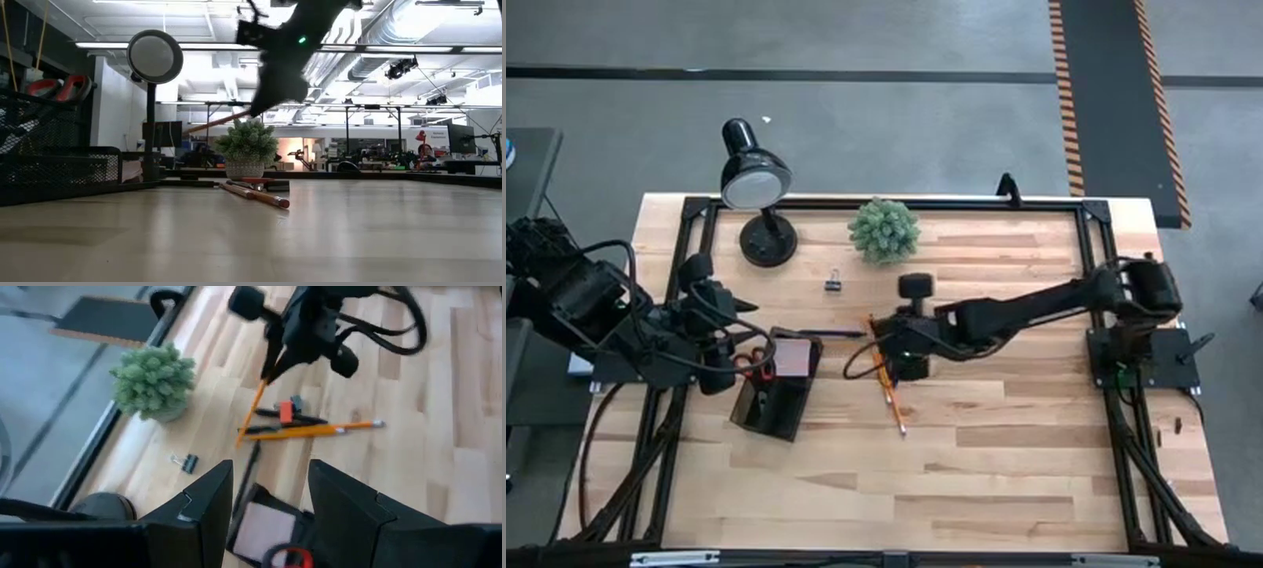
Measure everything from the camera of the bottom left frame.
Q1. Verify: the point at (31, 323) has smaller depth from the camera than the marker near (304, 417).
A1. no

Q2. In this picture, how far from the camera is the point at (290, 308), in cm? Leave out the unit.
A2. 31.2

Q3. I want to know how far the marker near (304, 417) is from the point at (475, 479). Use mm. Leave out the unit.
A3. 277

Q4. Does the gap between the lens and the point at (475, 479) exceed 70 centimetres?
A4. no

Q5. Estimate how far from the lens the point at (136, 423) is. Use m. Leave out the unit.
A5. 0.531

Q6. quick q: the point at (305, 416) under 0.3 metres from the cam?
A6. no

